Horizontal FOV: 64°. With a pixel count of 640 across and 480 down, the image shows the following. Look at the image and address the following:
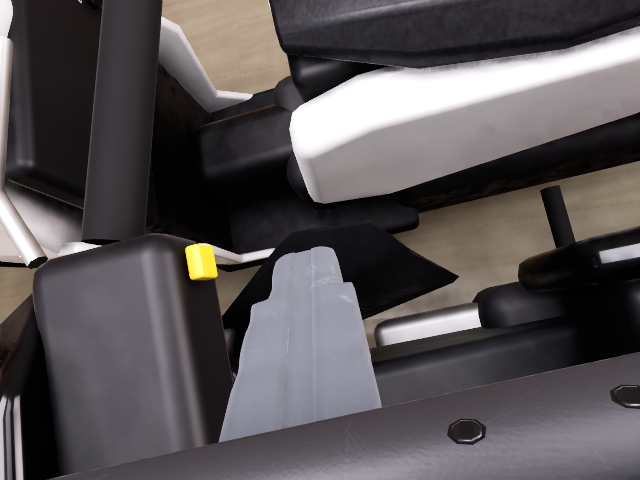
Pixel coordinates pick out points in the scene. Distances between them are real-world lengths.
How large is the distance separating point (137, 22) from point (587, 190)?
1153 millimetres

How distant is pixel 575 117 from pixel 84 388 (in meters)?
0.666

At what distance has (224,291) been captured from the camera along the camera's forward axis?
134.2cm

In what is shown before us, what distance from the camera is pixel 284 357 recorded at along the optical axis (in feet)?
0.374

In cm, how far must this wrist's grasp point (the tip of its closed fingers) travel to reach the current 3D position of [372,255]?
57.4

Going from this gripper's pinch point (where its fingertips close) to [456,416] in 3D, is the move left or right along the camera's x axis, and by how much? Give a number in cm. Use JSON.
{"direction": "right", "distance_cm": 2.1}

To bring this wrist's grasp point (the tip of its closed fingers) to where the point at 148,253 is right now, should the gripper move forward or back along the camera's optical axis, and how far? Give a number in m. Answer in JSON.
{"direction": "forward", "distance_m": 0.069}

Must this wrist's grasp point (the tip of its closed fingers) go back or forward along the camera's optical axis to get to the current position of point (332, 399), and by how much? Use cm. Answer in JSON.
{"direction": "back", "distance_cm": 9.0}

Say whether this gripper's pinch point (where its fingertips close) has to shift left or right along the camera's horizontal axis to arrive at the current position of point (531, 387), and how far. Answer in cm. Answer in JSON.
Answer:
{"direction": "right", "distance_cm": 3.2}

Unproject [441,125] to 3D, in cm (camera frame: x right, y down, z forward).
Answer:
(14.7, -13.9, 62.7)

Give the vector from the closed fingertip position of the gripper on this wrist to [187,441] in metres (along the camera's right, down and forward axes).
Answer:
(-0.059, 0.079, 0.056)

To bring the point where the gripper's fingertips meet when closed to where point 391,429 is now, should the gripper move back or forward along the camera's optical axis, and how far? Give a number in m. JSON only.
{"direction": "back", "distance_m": 0.116}

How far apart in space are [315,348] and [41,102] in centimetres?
55.7

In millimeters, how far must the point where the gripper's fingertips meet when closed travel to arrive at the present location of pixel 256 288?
354

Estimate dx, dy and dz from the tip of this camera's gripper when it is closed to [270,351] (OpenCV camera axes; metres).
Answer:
(-0.008, 0.011, -0.068)

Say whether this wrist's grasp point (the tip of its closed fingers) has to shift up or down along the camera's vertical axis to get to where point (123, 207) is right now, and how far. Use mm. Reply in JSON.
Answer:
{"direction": "up", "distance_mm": 33}

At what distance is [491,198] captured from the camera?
124.4 centimetres

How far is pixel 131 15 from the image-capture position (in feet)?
0.982

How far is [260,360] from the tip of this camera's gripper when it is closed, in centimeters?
7.1

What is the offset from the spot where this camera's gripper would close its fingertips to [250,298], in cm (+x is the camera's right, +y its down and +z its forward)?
(-7.0, 4.7, 35.6)
